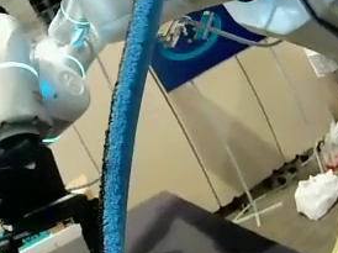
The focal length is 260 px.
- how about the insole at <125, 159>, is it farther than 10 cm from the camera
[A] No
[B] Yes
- A
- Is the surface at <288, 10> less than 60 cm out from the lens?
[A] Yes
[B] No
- A
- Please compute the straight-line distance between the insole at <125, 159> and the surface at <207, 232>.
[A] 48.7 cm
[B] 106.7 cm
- A
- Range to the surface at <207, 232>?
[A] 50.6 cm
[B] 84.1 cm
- A
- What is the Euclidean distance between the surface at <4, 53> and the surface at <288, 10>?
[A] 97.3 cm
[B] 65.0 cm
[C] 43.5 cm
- C
